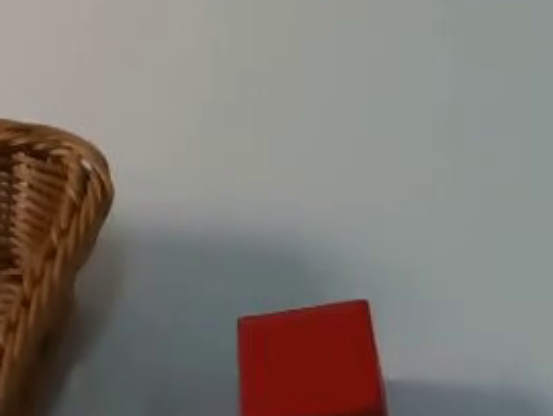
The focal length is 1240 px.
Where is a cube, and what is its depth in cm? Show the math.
Pixel: (312, 398)
Opposite edges: (240, 412), (384, 390)
Size in pixels = √((384 - 240)² + (412 - 390)²) = 146 px
Actual size ≈ 4.9 cm
Depth = focal length · actual size / size in pixels = 1240 · 4.9 / 146 = 41.6 cm
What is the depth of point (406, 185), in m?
0.562
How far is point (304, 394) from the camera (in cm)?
42.5
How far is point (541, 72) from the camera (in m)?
0.606
